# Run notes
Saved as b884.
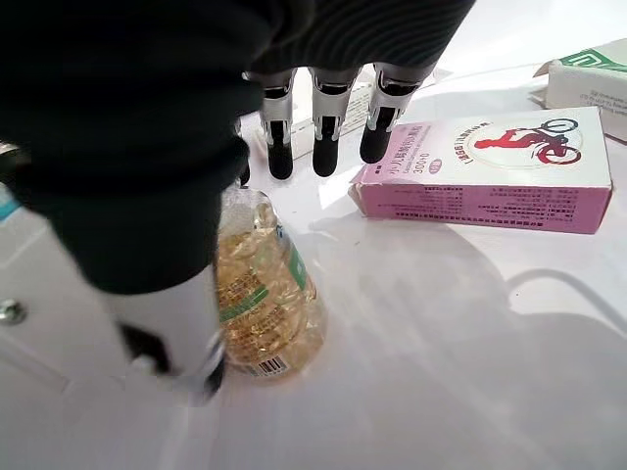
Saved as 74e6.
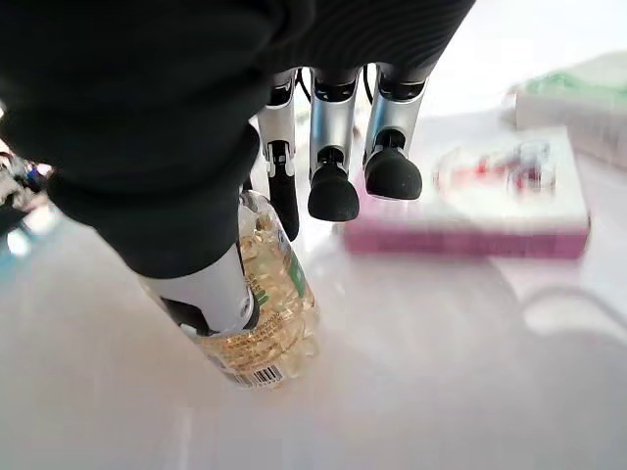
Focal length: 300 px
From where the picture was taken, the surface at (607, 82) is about 165mm away.
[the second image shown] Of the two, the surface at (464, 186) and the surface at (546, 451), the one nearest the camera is the surface at (546, 451).
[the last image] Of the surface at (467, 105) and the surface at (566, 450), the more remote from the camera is the surface at (467, 105).
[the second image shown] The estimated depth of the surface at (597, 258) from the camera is 132mm.
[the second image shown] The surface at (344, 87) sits 107mm from the camera.
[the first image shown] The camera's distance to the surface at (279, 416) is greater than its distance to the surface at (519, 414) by 25mm.
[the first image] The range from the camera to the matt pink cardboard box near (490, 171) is 144mm.
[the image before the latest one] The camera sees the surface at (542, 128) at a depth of 151mm.
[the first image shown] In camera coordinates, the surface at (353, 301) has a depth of 149mm.
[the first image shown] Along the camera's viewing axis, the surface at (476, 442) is 98mm out.
